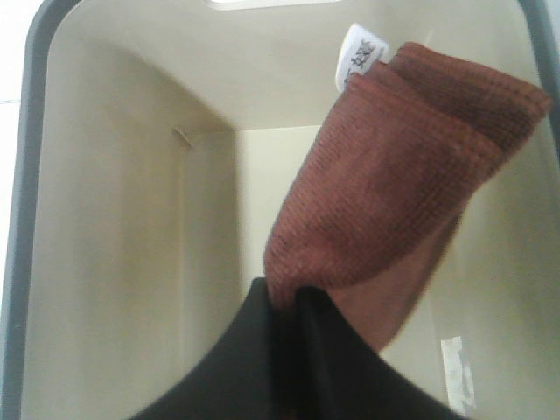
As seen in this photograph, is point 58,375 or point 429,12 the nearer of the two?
point 58,375

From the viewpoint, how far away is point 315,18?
0.266 metres

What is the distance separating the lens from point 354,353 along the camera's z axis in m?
0.079

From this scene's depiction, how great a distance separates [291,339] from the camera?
105mm

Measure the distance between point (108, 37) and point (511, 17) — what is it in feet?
0.736

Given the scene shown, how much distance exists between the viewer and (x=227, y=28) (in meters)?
0.271

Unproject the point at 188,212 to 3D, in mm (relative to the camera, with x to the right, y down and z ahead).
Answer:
(-84, 16, 402)

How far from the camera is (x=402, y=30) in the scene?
28.0 centimetres

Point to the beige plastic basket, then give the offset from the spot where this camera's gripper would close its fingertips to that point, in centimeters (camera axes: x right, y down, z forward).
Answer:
(132, 263), offset (-10.2, 1.6, 18.3)

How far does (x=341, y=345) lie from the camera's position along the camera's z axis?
8.2 centimetres

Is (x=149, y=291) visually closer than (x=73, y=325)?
No

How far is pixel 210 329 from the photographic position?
0.382 meters

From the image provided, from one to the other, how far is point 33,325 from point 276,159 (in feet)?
0.831

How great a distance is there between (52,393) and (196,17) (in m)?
0.214

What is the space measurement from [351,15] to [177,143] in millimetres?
198

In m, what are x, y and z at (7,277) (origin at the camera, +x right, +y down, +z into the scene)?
(-0.118, 0.036, 0.191)

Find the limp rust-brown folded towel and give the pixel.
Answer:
(394,192)

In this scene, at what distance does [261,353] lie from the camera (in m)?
0.080
